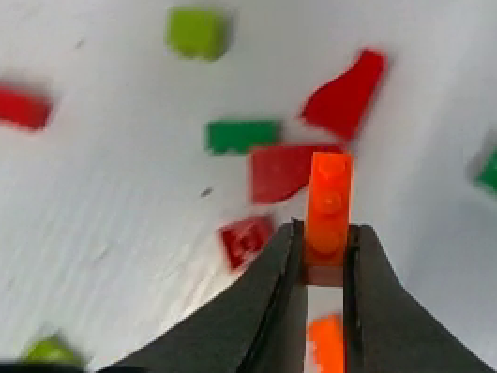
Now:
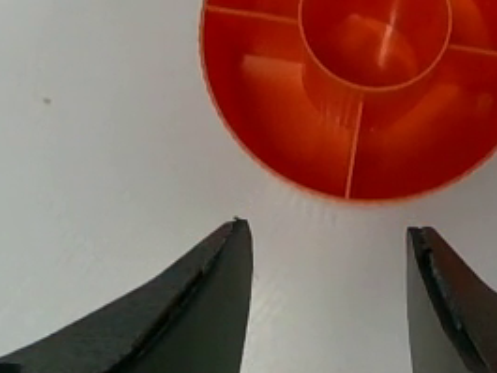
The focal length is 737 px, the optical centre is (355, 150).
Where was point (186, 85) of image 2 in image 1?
out of view
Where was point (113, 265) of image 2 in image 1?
out of view
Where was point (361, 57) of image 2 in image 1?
out of view
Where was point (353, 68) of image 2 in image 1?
out of view
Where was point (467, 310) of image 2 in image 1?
on the gripper
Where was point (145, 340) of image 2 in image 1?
on the gripper
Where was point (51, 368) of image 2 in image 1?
on the gripper
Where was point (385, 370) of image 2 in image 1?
out of view
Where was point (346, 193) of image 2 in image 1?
out of view
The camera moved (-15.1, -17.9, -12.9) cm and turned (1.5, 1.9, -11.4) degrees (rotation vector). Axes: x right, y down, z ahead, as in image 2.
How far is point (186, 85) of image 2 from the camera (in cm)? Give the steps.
Match in image 1: out of view, so can't triangulate
Depth ~ 40.8 cm
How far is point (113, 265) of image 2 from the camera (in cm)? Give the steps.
Match in image 1: out of view, so can't triangulate
Depth ~ 39.3 cm
